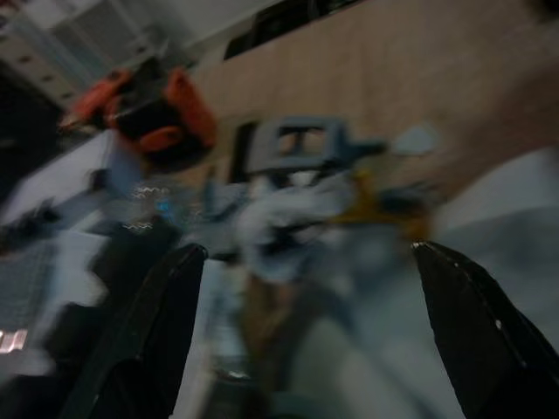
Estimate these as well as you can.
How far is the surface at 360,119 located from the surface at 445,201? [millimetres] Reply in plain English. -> Taking depth into account, the surface at 360,119 and the surface at 445,201 are 117 millimetres apart.
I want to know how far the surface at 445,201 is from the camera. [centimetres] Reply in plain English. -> In this image, the depth of the surface at 445,201 is roughly 22.8 centimetres.
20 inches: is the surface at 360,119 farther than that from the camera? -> no
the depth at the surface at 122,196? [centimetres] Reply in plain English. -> The surface at 122,196 is at a depth of 38.8 centimetres.
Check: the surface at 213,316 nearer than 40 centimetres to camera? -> yes
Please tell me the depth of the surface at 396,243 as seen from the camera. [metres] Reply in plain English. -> The surface at 396,243 sits 0.220 metres from the camera.
